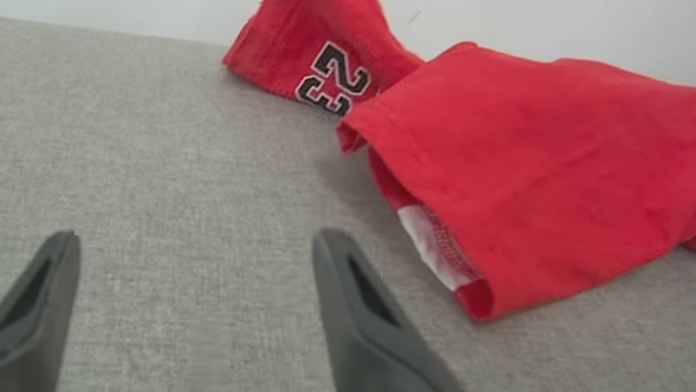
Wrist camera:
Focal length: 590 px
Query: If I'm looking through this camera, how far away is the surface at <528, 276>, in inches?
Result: Roughly 8.9 in from the viewpoint.
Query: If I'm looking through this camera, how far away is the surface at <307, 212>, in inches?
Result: Roughly 9.4 in from the viewpoint.
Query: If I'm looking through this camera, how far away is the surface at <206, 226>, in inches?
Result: Roughly 8.4 in from the viewpoint.
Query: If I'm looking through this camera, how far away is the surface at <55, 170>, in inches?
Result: Roughly 8.4 in from the viewpoint.
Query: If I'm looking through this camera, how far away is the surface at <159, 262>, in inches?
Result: Roughly 7.5 in from the viewpoint.
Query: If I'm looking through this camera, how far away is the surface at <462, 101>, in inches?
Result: Roughly 10.1 in from the viewpoint.
